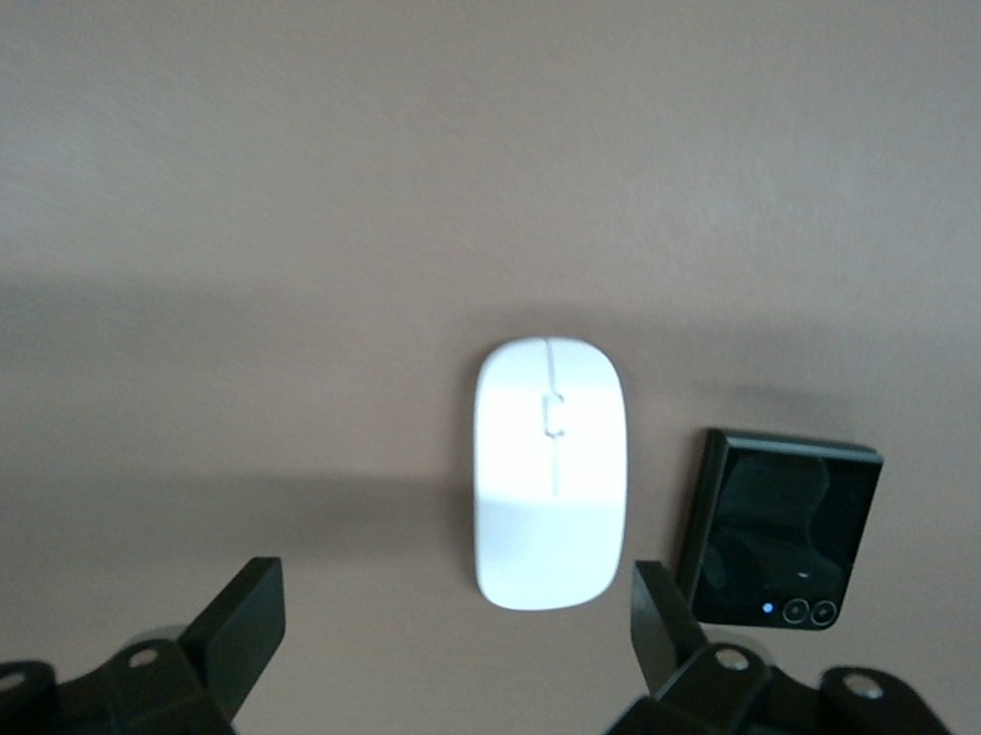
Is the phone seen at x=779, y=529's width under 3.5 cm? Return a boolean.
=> False
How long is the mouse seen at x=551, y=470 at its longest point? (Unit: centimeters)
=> 10.8 cm
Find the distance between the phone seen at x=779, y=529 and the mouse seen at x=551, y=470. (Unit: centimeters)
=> 10.6 cm
